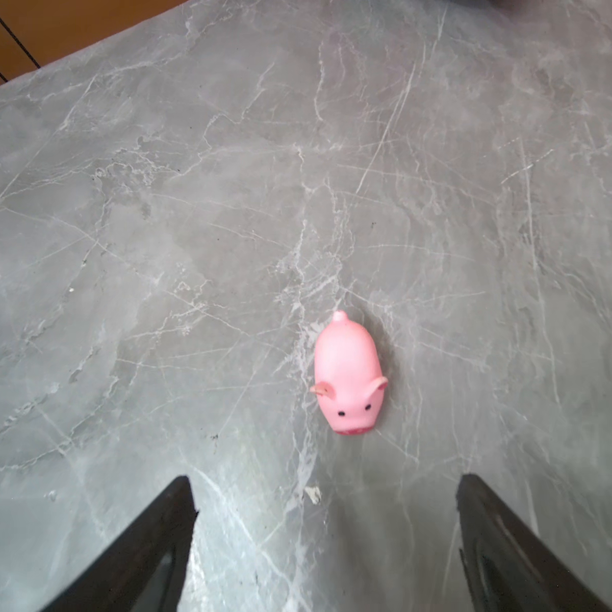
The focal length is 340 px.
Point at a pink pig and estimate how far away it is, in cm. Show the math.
Pixel: (349, 387)
Endpoints: (315, 369), (386, 378)
Size in pixels = √((386 − 315)² + (378 − 369)²) = 72 px
Actual size ≈ 3.1 cm
Distance = focal length × actual size ÷ size in pixels = 340 × 3.1 ÷ 72 = 14.6 cm
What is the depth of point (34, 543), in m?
0.157
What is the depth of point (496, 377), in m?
0.164
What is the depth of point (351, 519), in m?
0.147
